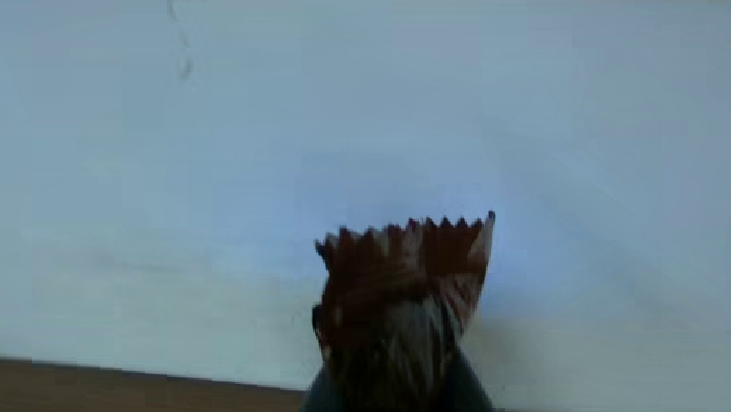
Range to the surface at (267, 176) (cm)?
~26.9 centimetres

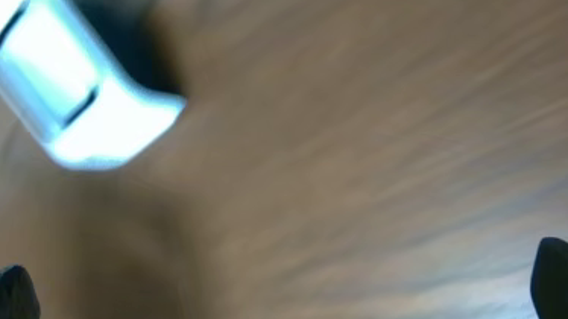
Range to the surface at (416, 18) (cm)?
~27.6 centimetres

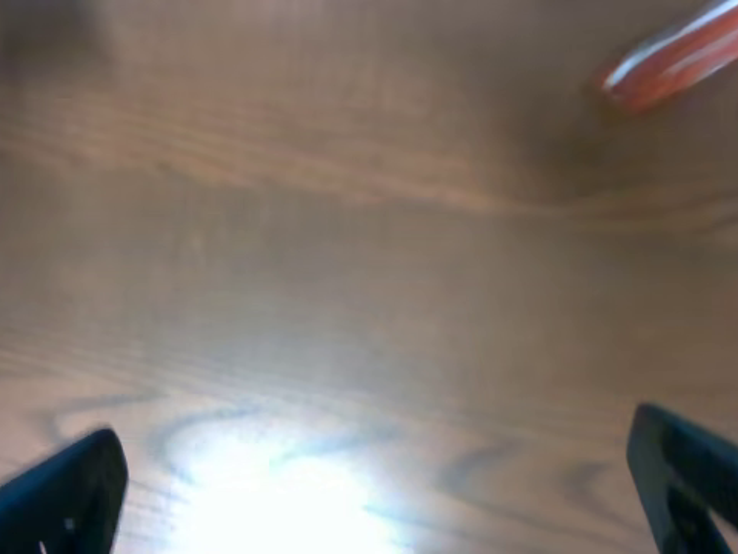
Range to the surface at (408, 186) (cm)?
~42.0 centimetres

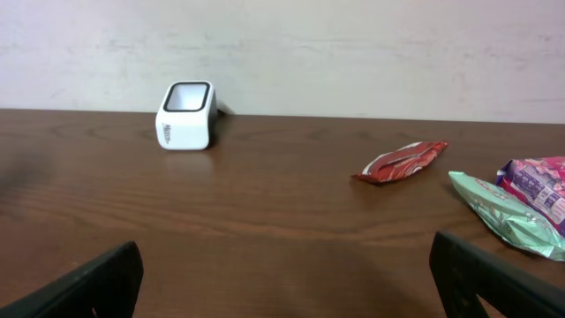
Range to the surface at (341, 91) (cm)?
~58.2 centimetres

